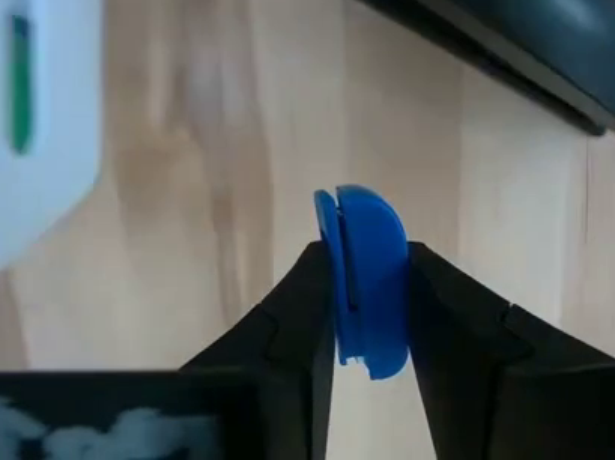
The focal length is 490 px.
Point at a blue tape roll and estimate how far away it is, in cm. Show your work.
Position in the image: (357, 280)
Edge pixels: (355, 185), (384, 378)
Size in the image = √((384 − 355)² + (378 − 185)²) = 195 px
Physical size ≈ 4.0 cm
Distance from the camera = focal length × physical size / size in the image = 490 × 4.0 / 195 = 10.1 cm
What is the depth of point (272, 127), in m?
0.18
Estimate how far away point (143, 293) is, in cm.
19.3
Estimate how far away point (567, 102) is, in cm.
17.4
